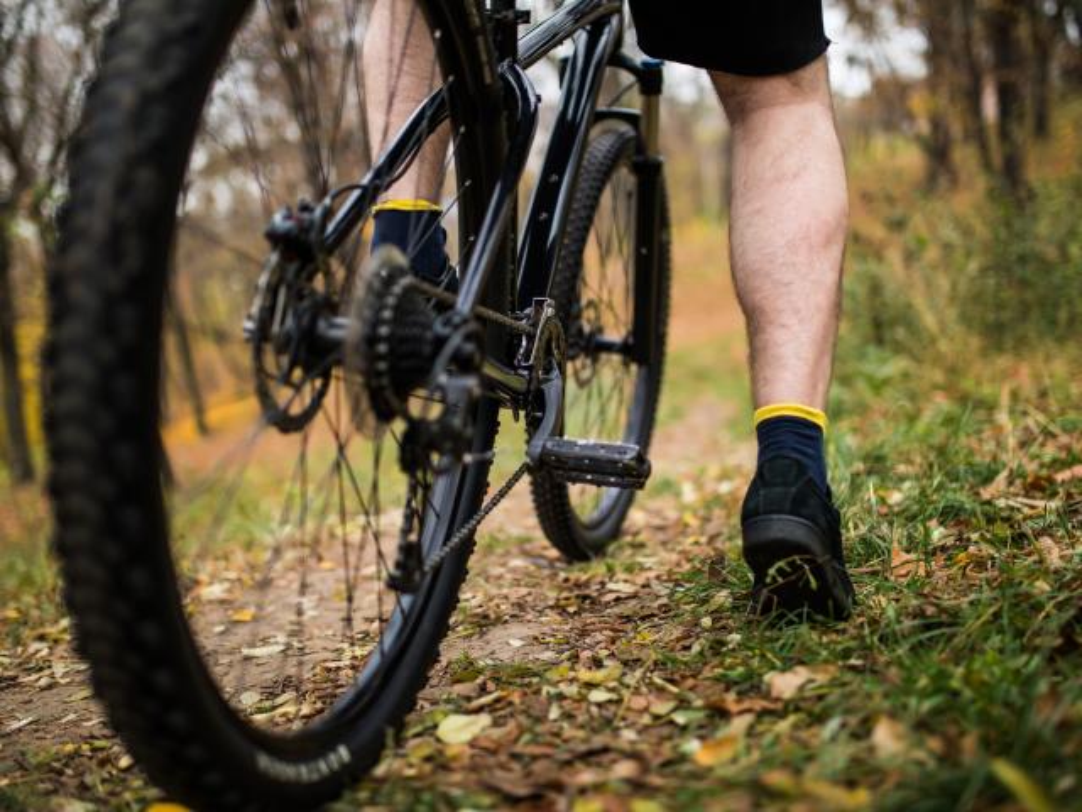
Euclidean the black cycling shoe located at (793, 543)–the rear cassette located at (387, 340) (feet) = 1.7
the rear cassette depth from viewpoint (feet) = 4.5
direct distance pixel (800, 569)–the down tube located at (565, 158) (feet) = 2.1
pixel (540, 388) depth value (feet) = 5.8
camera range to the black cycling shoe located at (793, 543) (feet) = 5.1
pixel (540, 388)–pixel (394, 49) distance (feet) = 1.4
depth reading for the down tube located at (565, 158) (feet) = 6.1
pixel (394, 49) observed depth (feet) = 5.4
